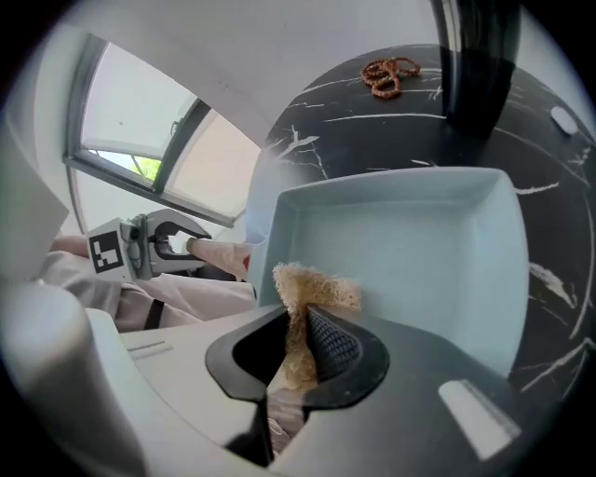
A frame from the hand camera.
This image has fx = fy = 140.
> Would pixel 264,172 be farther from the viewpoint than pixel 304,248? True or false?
True.
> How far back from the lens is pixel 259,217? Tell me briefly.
Close to 21.6 cm.
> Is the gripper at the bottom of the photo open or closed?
It is mostly closed, with its fingers pinched around something.
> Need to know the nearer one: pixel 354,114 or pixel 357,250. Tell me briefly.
Pixel 357,250 is nearer.
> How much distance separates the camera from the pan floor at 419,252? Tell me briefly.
The depth is 9.0 cm.
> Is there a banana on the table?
No, there is no banana on the table.
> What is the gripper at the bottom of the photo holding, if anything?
It is holding a rough, tan, sponge-like piece of material.
